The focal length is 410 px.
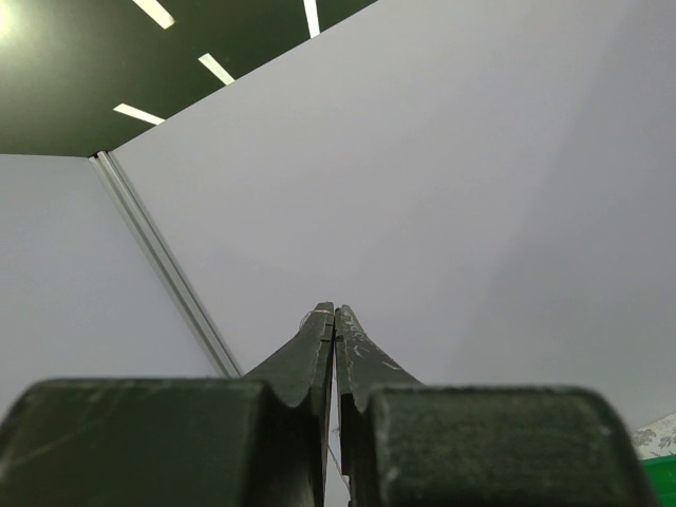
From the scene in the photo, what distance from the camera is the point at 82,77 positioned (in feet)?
8.823

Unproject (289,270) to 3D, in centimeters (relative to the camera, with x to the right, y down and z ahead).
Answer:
(-9.1, 2.5, 75.4)

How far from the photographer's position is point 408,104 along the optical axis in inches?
27.45

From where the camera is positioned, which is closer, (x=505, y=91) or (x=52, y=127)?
(x=505, y=91)

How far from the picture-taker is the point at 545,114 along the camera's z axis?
0.694 metres

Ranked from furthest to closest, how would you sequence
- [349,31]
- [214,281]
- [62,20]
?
[62,20] > [214,281] > [349,31]

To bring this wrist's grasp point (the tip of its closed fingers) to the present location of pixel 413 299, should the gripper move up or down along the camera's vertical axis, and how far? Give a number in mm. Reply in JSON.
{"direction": "down", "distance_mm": 58}

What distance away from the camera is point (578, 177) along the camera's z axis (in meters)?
0.710

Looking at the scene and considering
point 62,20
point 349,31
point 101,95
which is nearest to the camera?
point 349,31

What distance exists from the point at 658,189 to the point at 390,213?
1.539 feet

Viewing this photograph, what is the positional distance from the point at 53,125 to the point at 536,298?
3402 millimetres

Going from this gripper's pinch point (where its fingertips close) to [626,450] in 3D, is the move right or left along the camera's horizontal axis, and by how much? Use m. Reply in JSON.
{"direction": "right", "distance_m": 0.024}

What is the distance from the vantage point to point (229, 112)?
70.8 cm

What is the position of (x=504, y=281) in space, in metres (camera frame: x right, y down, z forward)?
(0.299, 0.044, 0.744)

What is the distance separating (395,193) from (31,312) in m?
0.547

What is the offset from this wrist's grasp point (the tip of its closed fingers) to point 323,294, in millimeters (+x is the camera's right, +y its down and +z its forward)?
(-27, 48, 610)

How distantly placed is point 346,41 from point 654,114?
0.534 m

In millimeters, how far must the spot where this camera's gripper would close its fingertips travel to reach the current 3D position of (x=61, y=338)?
474

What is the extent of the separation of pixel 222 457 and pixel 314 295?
0.733m

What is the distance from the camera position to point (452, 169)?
0.713 m

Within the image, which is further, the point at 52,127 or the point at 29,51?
the point at 52,127

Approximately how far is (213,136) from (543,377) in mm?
751

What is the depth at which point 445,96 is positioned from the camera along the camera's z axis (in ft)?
2.275

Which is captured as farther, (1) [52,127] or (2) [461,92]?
(1) [52,127]

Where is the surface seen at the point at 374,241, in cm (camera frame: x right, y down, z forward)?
(6.2, -2.9, 73.9)

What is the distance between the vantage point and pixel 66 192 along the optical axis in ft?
2.025

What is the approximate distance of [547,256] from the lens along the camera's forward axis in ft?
2.411
